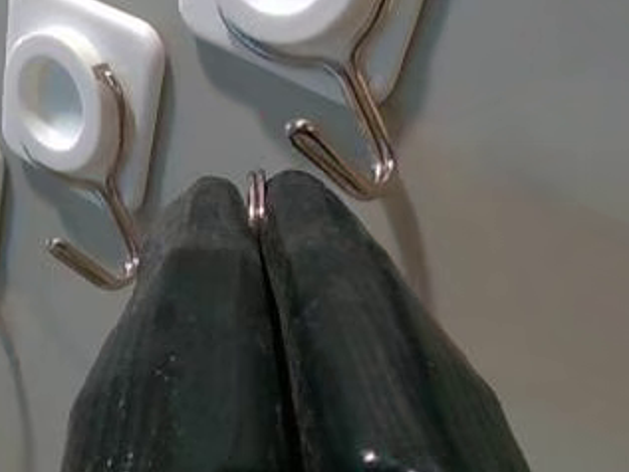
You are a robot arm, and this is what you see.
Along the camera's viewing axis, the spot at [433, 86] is 4.6 inches out.
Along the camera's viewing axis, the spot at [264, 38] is 4.6 inches out.
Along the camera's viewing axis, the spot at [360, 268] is 3.0 inches out.
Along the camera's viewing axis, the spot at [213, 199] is 3.6 inches out.
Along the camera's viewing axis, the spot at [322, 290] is 2.8 inches out.
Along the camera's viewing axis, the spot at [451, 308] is 5.0 inches out.
